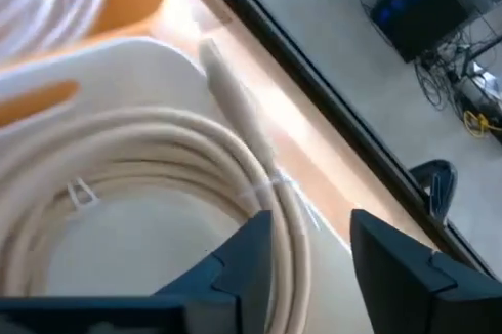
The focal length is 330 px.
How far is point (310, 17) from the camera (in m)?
1.932
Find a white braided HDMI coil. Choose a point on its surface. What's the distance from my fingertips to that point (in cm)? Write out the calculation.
Where the fingertips would meet: at (320, 228), depth ≈ 10.9 cm
White braided HDMI coil: at (126, 148), depth ≈ 13.4 cm
Ahead = object depth - fingertip depth = 13.4 - 10.9 = 2.5 cm
Right of the fingertips ≈ -7.6 cm
Down from the fingertips ≈ -2.8 cm
Straight-line distance = √(ahead² + right² + down²) = √(2.5² + (-7.6)² + (-2.8)²) = 8.5 cm
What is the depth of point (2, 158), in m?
0.109
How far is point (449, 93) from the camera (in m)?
2.456
